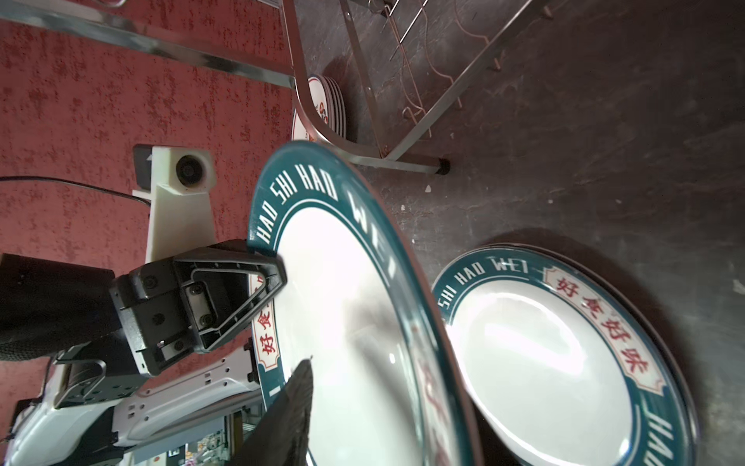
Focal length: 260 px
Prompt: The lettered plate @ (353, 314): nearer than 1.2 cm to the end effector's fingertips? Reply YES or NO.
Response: NO.

